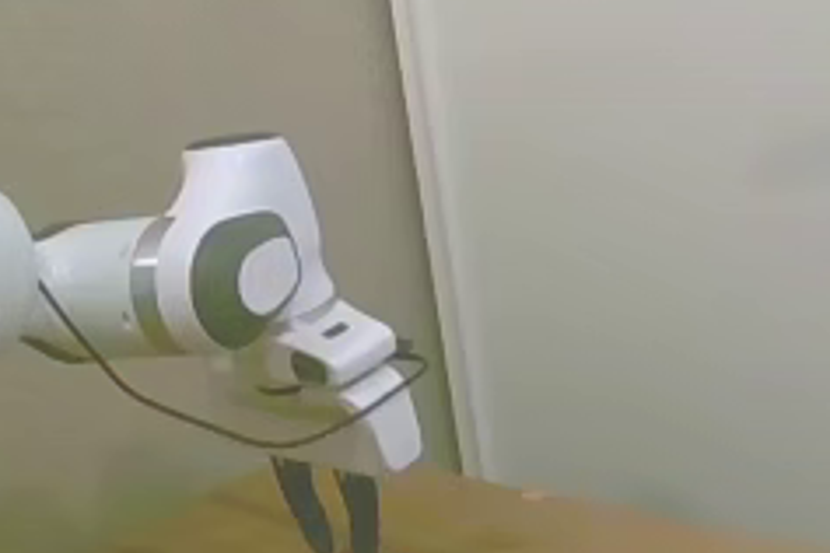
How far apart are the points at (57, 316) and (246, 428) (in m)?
0.216
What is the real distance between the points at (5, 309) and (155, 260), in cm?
20.3
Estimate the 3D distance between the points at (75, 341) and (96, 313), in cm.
3.0
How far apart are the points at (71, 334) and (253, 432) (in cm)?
20.3
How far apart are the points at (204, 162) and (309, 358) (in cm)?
15.3
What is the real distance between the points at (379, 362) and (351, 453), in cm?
7.5
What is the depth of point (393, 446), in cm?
97.9
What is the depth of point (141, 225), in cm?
91.3
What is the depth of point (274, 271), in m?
0.913
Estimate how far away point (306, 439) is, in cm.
103.3
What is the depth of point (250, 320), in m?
0.891
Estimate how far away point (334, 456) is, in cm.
101.9
